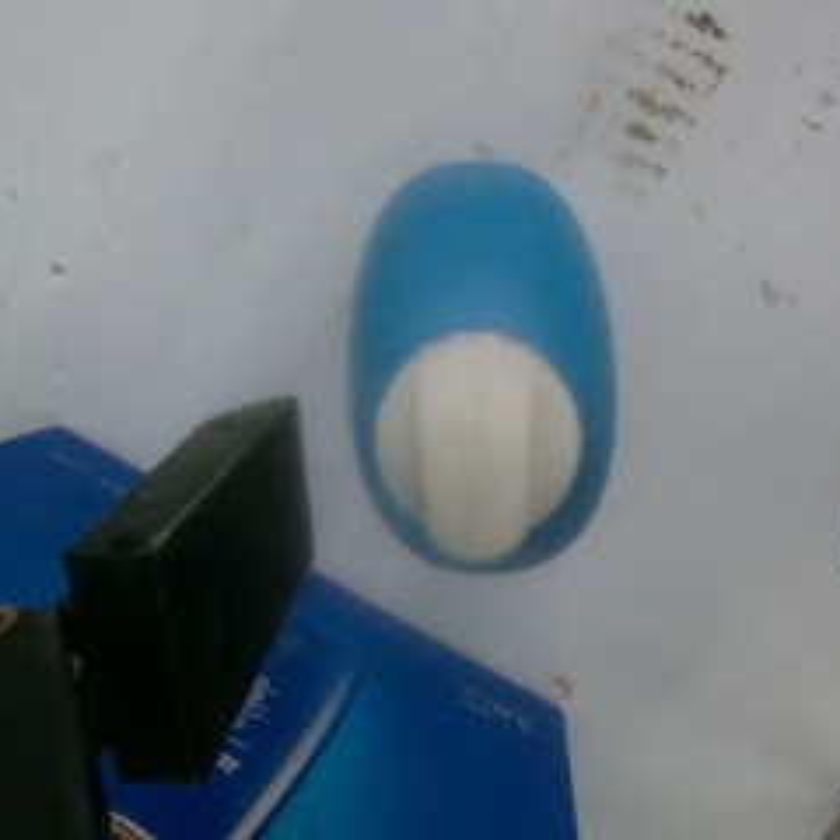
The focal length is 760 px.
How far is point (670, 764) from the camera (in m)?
0.338
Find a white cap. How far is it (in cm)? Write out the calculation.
Position in the image: (477, 442)
Opposite edges: (404, 365), (552, 514)
Size in the image = sqrt((552 - 404)**2 + (514 - 365)**2) = 210 px
Physical size ~ 3.3 cm
Distance from the camera = focal length * physical size / size in the image = 760 * 3.3 / 210 = 11.9 cm
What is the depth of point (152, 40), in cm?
28.3
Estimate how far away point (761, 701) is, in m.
0.332
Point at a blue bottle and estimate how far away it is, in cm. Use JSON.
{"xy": [481, 334], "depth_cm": 12.3}
